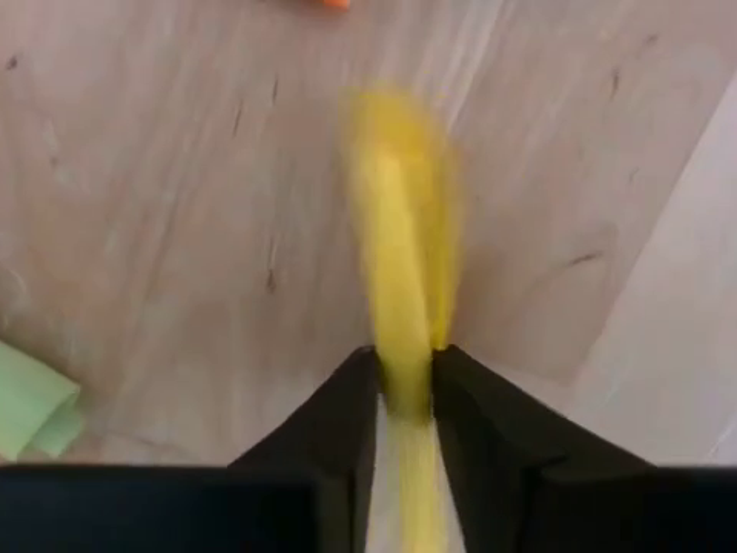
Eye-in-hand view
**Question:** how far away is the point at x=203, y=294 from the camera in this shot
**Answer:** ~9.9 cm

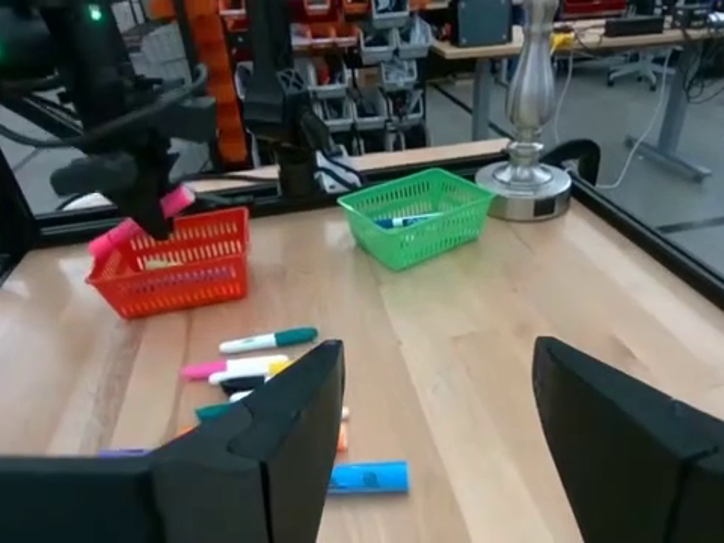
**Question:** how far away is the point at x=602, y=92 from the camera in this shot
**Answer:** ~398.2 cm

